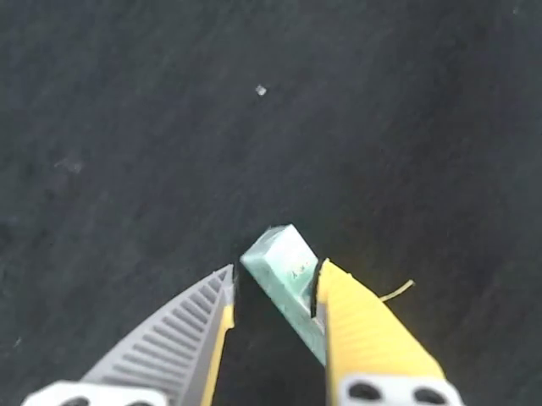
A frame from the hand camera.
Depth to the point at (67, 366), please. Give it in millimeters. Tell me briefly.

Around 156 millimetres.

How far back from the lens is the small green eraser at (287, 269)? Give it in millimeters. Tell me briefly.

Close to 135 millimetres.

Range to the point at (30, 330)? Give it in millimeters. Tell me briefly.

Estimated at 152 millimetres.

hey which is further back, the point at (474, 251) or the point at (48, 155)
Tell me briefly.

The point at (474, 251), by depth.

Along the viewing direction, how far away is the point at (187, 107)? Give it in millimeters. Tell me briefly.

152 millimetres from the camera.

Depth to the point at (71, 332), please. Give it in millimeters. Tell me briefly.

The camera is 155 millimetres from the point at (71, 332).

